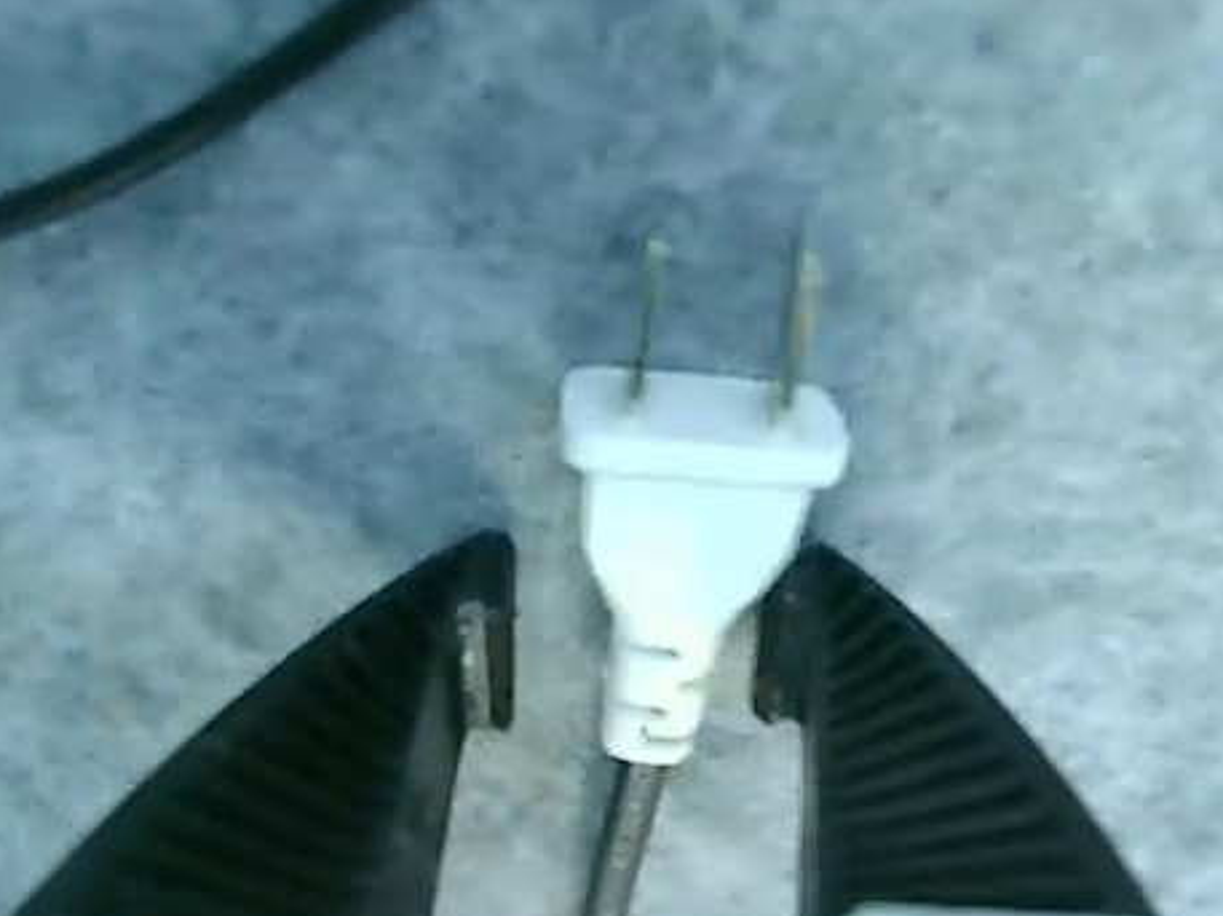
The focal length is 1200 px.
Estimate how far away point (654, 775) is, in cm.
12.7
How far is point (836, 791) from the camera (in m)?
0.091
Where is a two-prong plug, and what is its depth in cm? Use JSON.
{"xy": [691, 491], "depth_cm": 10.2}
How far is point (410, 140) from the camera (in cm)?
9.9
